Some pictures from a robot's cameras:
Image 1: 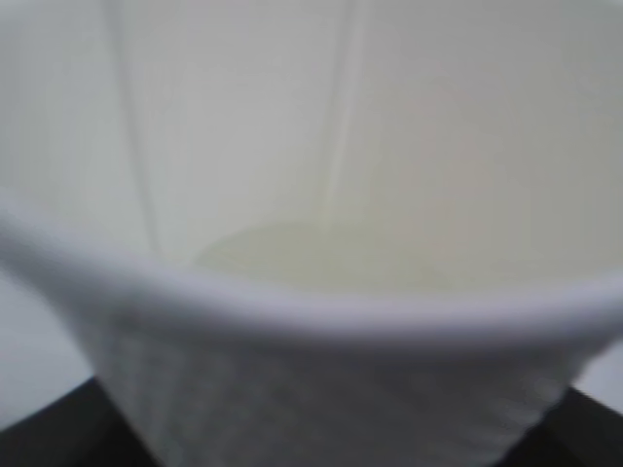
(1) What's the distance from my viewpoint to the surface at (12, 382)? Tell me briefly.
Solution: Maybe 19.5 centimeters.
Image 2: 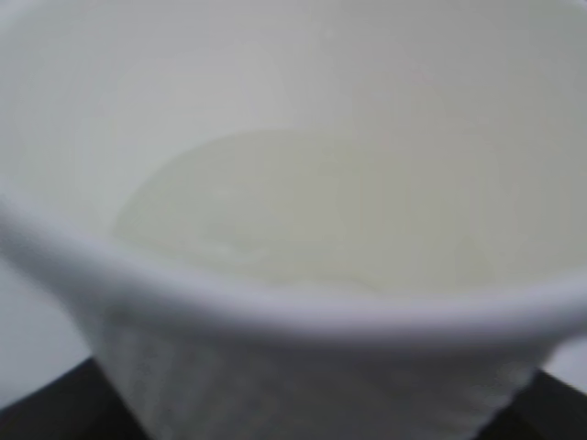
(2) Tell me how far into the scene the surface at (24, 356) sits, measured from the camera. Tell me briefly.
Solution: Around 20.4 centimeters.
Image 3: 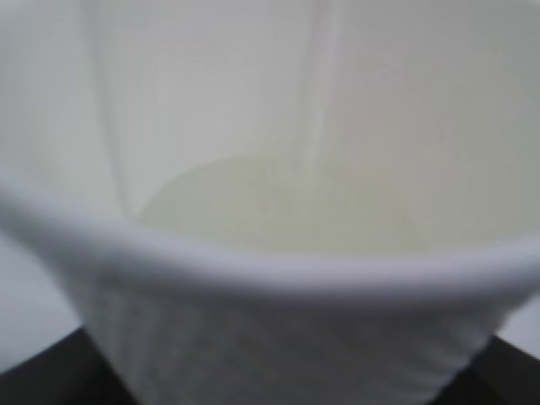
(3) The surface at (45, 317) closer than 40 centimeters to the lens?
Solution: Yep.
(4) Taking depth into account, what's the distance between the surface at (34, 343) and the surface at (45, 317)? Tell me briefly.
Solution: Approximately 1.5 centimeters.
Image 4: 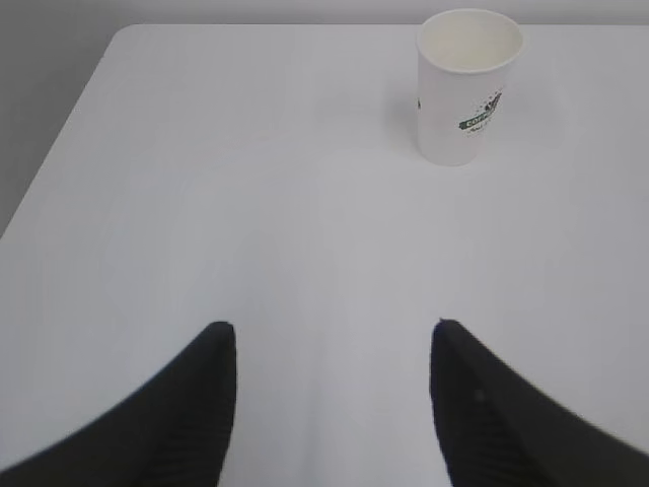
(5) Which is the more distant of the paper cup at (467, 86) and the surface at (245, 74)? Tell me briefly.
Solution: The surface at (245, 74) sits farther back.
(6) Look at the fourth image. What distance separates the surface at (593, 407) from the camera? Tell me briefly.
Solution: Estimated at 33.2 centimeters.
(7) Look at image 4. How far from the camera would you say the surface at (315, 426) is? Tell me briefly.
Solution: I'd estimate 33.3 centimeters.
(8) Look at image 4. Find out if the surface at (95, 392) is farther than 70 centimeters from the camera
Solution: Nope.
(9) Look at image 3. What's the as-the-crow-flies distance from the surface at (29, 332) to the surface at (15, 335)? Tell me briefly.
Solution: Somewhere around 0.6 centimeters.
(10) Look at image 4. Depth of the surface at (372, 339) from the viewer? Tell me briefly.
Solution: Depth: 37.0 centimeters.
